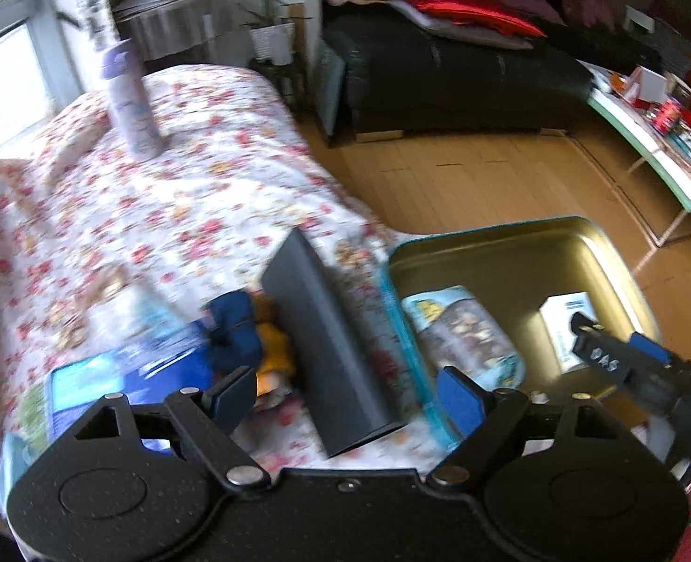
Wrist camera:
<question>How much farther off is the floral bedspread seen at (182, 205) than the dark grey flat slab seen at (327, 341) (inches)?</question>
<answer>5.6</answer>
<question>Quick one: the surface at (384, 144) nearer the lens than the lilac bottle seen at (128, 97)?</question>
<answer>no</answer>
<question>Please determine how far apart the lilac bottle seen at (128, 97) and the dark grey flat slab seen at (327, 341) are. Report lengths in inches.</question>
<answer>16.0</answer>
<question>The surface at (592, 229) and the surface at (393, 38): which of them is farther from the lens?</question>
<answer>surface at (393, 38)</answer>
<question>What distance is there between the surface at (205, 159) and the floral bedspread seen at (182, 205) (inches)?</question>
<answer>3.4</answer>
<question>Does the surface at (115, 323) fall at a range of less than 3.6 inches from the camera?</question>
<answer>no</answer>
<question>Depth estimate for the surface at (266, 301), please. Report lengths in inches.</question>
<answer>10.5</answer>
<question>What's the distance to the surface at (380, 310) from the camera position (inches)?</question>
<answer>11.7</answer>
